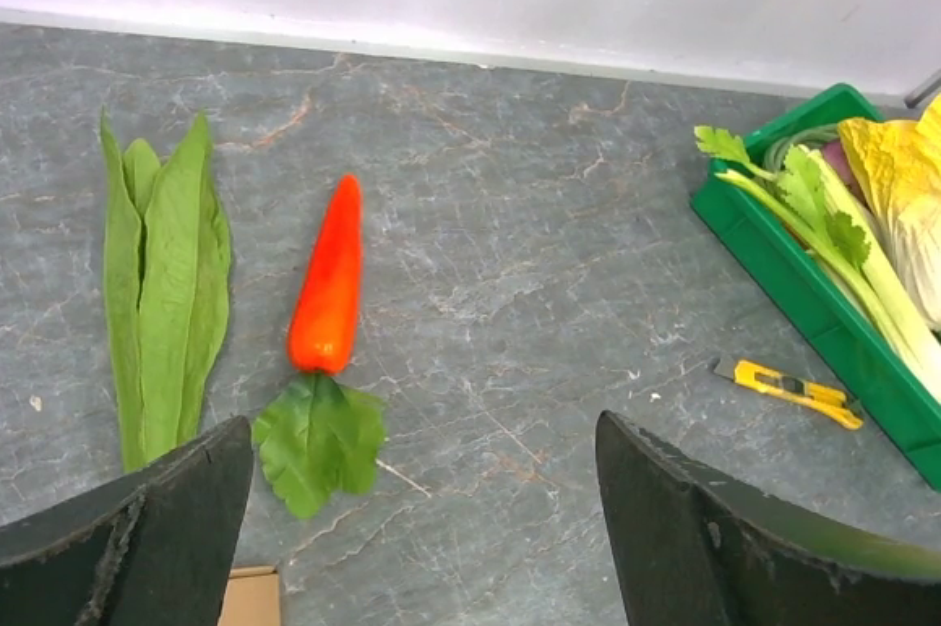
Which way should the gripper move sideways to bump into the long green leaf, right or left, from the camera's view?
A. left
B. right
A.
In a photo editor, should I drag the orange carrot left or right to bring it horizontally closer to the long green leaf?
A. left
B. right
A.
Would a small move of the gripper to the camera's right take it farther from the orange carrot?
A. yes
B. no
A.
